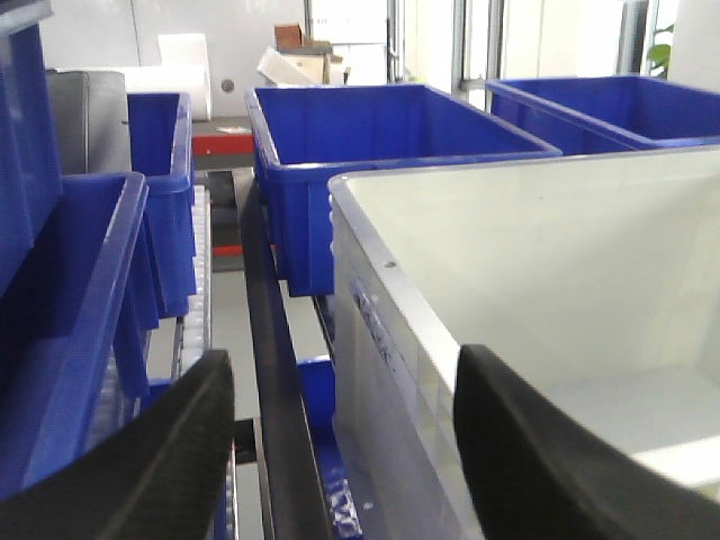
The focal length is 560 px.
**From the fingertips, how far forward (along the gripper axis) is the bin at (563, 259)?**
329mm or so.

**Does the end effector need a leftward or rightward shift to align with the bin at (563, 259)?**
Right!

